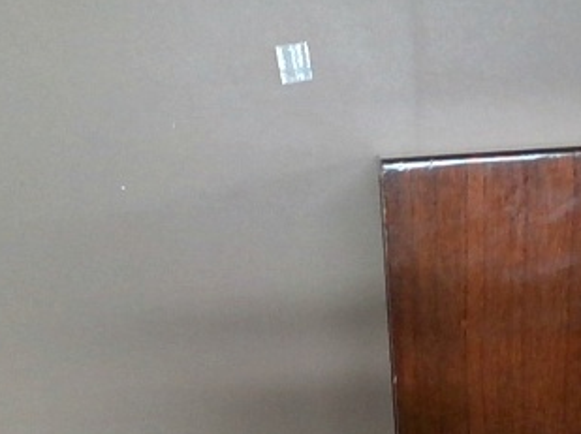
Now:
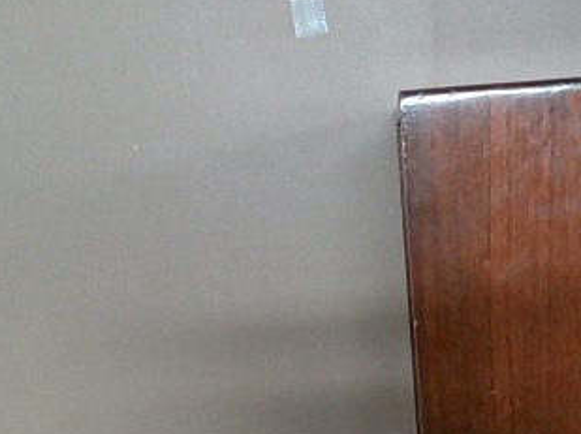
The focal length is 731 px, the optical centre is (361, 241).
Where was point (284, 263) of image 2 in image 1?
[269, 302]
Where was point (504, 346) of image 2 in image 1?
[480, 402]
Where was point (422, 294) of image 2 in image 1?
[401, 352]
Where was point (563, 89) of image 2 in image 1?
[536, 158]
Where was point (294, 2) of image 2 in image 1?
[280, 50]
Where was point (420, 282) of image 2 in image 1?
[399, 341]
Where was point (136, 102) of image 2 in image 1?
[124, 144]
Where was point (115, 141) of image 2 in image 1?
[103, 182]
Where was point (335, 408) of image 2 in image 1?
out of view
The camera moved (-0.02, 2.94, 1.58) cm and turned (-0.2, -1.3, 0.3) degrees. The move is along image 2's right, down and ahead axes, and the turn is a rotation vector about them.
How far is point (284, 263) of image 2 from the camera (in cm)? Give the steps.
Match in image 1: (269, 302)
Lens distortion: small
Without the rotation = (269, 302) rotated by (0.2, 1.3, -0.3) degrees = (286, 300)
Parallax in y = 300 − 263 = 37 px
Pixels from centre = 300 − 241 = 59 px
Depth = (focal length × move down − pixels from centre × move ahead) / parallax = (731 × 2.94 − 59 × 1.58) / 37 = (2149.14 − 93.22) / 37 = 2055.92 / 37 = 55.6 cm
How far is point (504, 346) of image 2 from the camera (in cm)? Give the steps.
Match in image 1: (480, 402)
Lens distortion: small
Without the rotation = (480, 402) rotated by (0.2, 1.3, -0.3) degrees = (498, 399)
Parallax in y = 399 − 346 = 53 px
Pixels from centre = 399 − 241 = 158 px
Depth = (focal length × move down − pixels from centre × move ahead) / parallax = (731 × 2.94 − 158 × 1.58) / 53 = (2149.14 − 249.64) / 53 = 1899.5 / 53 = 35.8 cm
